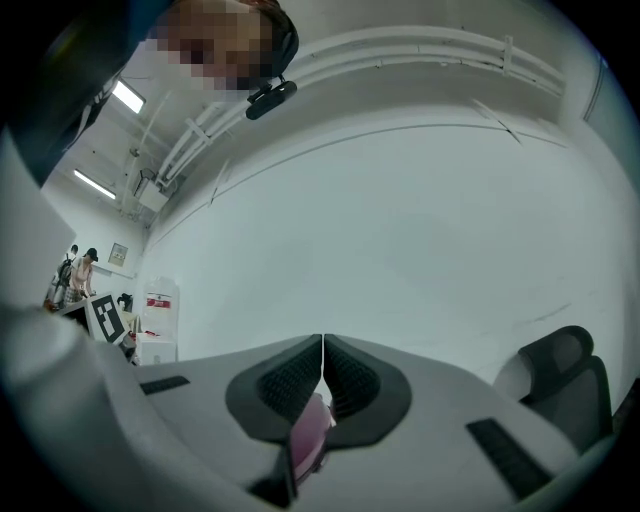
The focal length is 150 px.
Depth to the spot at <218, 199>, please. I need it in cm. 115.7cm
Can you tell how far the spot at <186, 233> is from the camera? I need it in cm. 125.4cm
Find the depth of the white wall seen at <400, 220>. I need it in cm. 52.0cm
Is the spot at <255, 241> or is the spot at <203, 187> the farther one from the camera? The spot at <203, 187>
Compute the depth of the spot at <204, 287> in camera coordinates. I need it in cm. 82.4cm
i need the depth for the spot at <437, 327>
I need it in cm. 36.6cm
Report the depth value at the spot at <418, 316>. I need it in cm. 40.0cm
Roughly how far is the spot at <186, 233> from the white wall seen at <400, 220> in the actual scene? I need it in cm. 187.4cm
